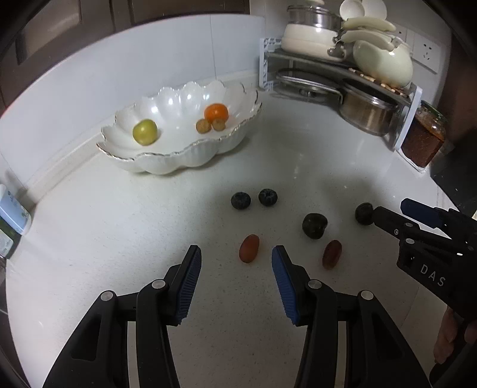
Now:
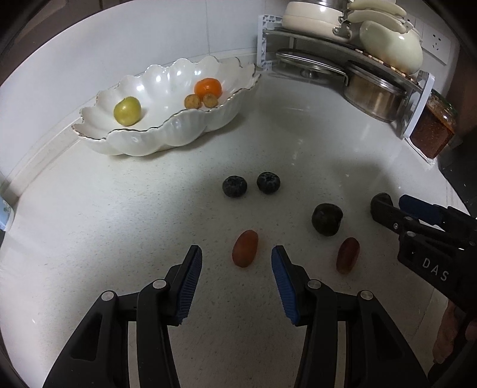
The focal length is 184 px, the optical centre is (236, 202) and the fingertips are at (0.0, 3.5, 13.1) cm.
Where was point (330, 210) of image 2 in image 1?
[317, 219]
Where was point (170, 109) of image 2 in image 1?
[183, 131]
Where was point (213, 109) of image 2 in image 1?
[223, 137]
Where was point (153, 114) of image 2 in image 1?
[166, 134]
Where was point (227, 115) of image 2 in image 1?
[235, 140]
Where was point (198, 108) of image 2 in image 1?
[209, 133]
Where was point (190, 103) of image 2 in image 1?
[201, 127]
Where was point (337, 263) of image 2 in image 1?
[323, 260]
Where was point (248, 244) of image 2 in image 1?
[251, 246]
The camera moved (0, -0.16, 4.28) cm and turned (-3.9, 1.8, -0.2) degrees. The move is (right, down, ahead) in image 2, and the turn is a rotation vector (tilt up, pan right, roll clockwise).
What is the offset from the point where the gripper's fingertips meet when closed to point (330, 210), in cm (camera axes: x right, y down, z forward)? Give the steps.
Match in image 1: (317, 219)
Lens distortion: too large to triangulate
Depth ≈ 13.8 cm
Right of the camera ≈ 7.9 cm
Down from the camera ≈ 0.7 cm
From the fingertips = (right, down, depth) - fingertips = (7.9, 0.7, 13.8) - (0.0, 3.5, 13.1) = (7.9, -2.8, 0.7) cm
Between the fingers? no
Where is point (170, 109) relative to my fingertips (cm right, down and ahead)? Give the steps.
Match in image 1: (183, 131)
Lens distortion: too large to triangulate
Depth ≈ 26.5 cm
Right of the camera ≈ -10.9 cm
Down from the camera ≈ -15.6 cm
From the fingertips = (right, down, depth) - fingertips = (-10.9, -15.6, 26.5) - (0.0, 3.5, 13.1) = (-10.9, -19.1, 13.4) cm
Between the fingers? no
